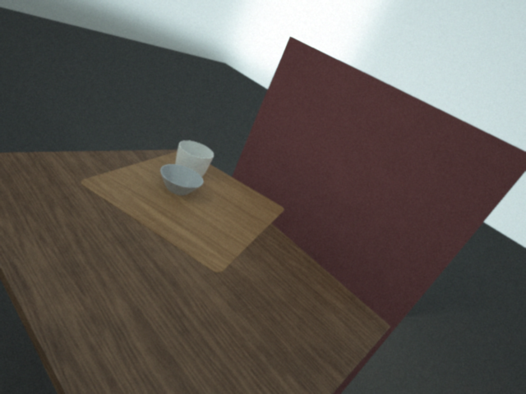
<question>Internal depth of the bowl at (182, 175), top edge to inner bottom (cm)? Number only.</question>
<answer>3.8</answer>
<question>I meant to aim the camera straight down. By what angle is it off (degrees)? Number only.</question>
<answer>64</answer>
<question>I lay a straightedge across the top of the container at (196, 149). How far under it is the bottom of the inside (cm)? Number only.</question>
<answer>7.1</answer>
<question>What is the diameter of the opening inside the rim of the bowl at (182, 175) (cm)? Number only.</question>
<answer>11.6</answer>
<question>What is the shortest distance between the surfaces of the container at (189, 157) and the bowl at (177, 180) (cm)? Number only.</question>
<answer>3.1</answer>
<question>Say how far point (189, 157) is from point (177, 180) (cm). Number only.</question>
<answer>8.3</answer>
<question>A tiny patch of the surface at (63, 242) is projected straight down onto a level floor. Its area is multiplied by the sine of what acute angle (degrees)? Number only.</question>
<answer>90</answer>
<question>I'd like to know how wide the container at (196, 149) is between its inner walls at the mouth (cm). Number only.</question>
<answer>10.8</answer>
